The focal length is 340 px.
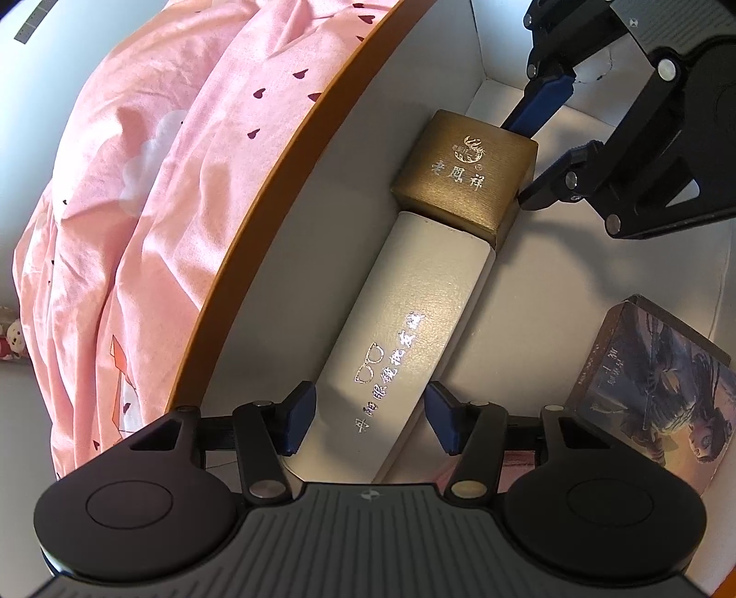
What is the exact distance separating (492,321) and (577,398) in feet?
0.199

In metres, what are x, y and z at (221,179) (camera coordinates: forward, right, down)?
(0.223, -0.107, -0.096)

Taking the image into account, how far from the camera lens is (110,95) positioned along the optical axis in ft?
0.795

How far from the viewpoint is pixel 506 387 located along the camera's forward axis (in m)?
0.156

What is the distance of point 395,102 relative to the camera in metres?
0.123

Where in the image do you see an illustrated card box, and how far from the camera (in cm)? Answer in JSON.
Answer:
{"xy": [658, 396], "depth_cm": 9.4}

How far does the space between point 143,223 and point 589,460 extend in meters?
0.390

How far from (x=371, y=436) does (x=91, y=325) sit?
327 mm

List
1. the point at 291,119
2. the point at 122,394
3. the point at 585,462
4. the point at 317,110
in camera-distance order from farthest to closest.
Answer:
the point at 122,394, the point at 291,119, the point at 317,110, the point at 585,462

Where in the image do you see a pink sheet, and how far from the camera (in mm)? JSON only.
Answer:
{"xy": [152, 184], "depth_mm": 306}

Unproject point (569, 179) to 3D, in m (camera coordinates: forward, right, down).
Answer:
(0.102, 0.072, -0.047)

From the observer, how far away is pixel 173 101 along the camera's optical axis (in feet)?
0.899

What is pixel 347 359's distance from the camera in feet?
0.544

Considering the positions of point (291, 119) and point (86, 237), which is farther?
point (86, 237)

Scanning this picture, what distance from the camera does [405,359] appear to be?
15.5 centimetres

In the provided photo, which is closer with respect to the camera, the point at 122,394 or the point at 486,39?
the point at 486,39

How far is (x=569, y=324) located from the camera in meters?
0.149

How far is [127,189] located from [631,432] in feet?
1.480

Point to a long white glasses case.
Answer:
(405, 350)

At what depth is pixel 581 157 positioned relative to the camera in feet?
0.312
